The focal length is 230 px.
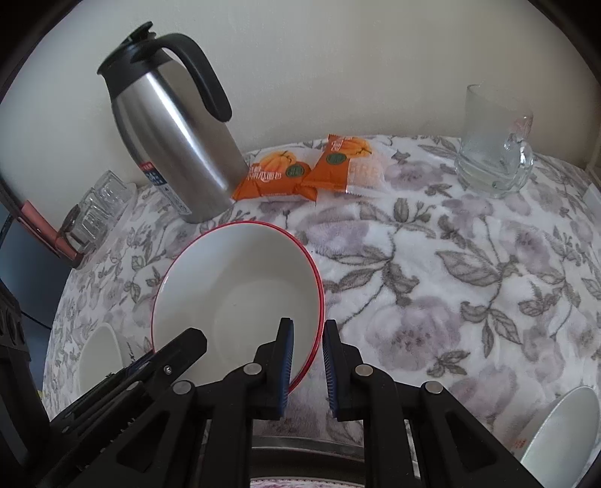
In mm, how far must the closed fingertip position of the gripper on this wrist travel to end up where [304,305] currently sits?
29

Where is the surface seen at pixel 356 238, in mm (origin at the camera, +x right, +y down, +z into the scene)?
(48, -25, 209)

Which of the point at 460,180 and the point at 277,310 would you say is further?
the point at 460,180

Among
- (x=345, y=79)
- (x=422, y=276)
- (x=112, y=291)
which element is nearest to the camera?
(x=422, y=276)

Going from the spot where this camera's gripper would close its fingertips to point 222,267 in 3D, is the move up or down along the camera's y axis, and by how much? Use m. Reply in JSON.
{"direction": "up", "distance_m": 0.035}

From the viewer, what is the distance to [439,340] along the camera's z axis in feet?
0.493

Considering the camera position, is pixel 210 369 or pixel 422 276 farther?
pixel 422 276

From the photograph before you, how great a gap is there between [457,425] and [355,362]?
0.050 meters

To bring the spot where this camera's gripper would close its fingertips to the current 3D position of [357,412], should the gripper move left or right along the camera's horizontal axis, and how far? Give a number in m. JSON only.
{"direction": "right", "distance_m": 0.017}

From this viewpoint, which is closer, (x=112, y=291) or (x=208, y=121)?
(x=208, y=121)

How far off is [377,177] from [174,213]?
315 millimetres

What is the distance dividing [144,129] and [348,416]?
30.4 cm

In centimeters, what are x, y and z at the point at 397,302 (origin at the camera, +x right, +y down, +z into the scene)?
(7.6, 3.1, 17.5)

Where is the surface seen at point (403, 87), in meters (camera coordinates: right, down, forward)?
(0.148, -0.267, 0.247)

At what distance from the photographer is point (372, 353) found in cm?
16.1

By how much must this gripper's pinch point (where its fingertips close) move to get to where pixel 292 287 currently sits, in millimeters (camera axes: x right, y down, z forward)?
(-10, -20, 36)

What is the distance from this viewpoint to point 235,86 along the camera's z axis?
0.275 meters

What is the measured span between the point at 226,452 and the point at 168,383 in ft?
0.252

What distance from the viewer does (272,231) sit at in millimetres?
134

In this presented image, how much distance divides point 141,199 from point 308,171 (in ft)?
1.381

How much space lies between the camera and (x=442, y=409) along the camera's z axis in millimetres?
54

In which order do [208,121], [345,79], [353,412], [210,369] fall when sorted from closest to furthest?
[353,412] < [210,369] < [208,121] < [345,79]

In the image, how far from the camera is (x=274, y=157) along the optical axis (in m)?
0.252

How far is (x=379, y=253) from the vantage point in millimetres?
198

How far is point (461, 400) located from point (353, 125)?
38.9 cm

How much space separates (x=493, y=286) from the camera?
5.93 inches

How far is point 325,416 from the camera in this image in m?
0.145
